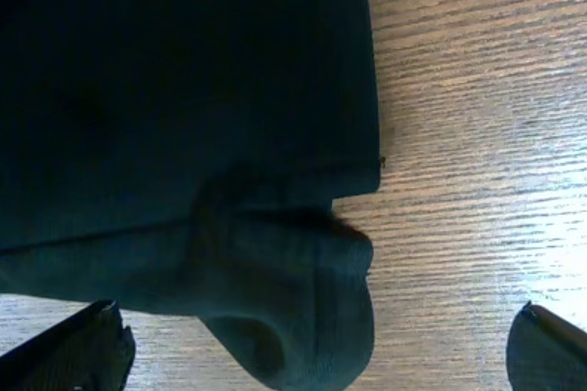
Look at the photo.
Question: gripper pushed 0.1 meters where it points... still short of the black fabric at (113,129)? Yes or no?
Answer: no

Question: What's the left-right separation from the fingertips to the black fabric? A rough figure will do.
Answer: Around 0.06 meters left.

